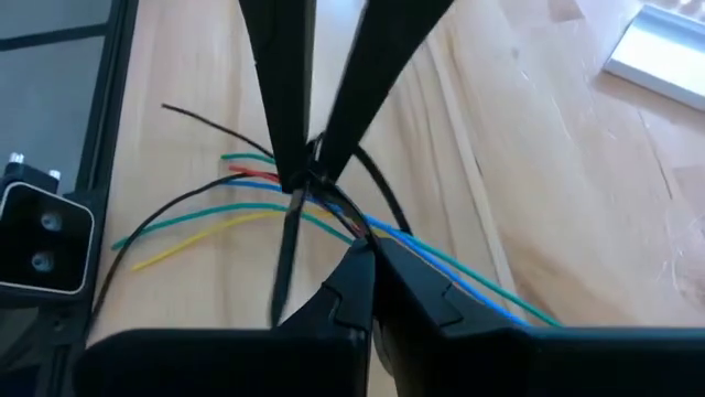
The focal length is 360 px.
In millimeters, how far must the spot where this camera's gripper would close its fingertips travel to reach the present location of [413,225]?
77

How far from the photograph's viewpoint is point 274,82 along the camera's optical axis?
8.2cm

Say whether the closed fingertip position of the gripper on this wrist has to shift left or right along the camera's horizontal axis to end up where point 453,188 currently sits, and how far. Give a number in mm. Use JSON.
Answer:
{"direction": "right", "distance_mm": 43}

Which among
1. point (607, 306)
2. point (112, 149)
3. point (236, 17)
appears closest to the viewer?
point (607, 306)

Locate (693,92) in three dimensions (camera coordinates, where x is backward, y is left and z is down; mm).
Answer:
(-193, -186, -55)

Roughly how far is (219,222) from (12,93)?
19.3cm

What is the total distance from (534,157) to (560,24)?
0.330ft

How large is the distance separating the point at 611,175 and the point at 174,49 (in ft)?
0.928

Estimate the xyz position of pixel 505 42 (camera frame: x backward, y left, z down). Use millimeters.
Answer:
(-225, -97, -95)

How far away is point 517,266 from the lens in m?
0.171

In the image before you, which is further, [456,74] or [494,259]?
[456,74]

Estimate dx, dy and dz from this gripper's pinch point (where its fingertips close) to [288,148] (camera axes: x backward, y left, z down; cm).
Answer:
(1.7, 2.7, -3.0)

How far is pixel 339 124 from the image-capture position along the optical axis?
0.091 metres

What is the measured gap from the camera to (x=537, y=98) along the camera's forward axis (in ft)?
0.677

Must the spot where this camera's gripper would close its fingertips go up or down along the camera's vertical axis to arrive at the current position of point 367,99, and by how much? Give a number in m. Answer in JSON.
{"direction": "up", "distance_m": 0.041}

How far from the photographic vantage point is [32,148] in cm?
22.5

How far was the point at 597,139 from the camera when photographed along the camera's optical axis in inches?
7.57

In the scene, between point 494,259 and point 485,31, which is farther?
point 485,31

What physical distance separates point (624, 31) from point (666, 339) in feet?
0.839

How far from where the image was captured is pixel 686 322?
15.5 cm

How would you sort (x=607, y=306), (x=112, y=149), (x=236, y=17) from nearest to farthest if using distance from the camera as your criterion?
(x=607, y=306) → (x=112, y=149) → (x=236, y=17)

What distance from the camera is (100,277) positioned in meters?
0.184

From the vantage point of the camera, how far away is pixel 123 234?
0.194 m

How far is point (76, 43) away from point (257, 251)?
222 millimetres

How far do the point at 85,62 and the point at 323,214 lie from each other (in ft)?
0.699

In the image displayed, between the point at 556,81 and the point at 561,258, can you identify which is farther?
the point at 556,81

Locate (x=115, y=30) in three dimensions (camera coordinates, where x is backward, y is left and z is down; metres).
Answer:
(-0.259, 0.176, -0.119)
